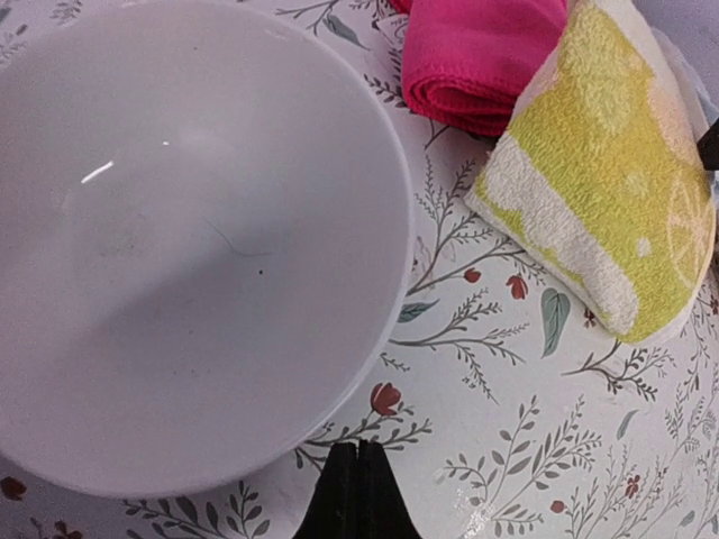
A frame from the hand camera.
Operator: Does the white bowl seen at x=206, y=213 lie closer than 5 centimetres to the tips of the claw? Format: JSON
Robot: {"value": false}
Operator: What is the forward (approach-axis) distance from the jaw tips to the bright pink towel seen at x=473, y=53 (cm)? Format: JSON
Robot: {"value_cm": 11.1}
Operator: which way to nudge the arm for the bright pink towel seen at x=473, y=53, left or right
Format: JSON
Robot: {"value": "right"}
